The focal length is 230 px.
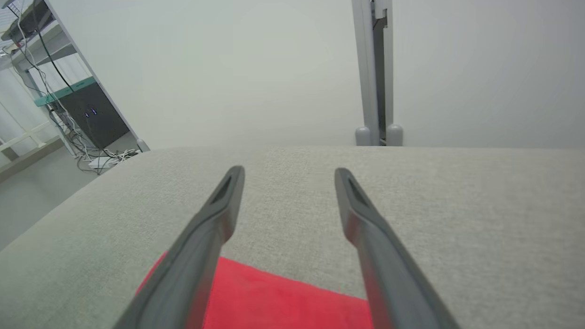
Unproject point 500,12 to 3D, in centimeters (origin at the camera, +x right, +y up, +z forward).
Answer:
(36.9, 26.8, 38.5)

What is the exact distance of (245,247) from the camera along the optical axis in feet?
0.748

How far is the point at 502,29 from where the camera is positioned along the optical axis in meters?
0.397

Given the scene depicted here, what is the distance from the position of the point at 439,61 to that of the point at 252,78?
45.0 cm

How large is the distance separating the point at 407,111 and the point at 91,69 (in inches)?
42.38

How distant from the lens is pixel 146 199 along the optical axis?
35.6 centimetres

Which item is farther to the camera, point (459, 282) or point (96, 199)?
point (96, 199)

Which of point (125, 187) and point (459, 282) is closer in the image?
point (459, 282)

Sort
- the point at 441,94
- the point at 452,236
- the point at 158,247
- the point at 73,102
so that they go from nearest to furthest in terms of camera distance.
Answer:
the point at 452,236 → the point at 158,247 → the point at 441,94 → the point at 73,102

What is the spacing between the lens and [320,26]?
0.508 meters

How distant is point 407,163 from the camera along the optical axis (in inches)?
11.23

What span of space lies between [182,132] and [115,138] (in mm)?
1144

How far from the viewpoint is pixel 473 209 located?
20.3 centimetres

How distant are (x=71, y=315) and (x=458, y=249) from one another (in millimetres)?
352

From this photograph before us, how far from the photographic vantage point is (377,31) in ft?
1.609

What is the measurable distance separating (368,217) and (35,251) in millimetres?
481

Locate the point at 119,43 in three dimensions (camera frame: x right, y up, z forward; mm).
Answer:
(-552, 386, 714)

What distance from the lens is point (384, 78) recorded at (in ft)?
1.793

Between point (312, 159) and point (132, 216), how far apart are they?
0.270 metres

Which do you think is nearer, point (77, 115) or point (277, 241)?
point (277, 241)

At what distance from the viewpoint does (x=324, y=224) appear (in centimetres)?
22.8

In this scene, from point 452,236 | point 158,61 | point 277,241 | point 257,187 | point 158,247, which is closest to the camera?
point 452,236

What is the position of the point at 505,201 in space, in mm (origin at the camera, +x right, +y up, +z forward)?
(192, -33, 203)
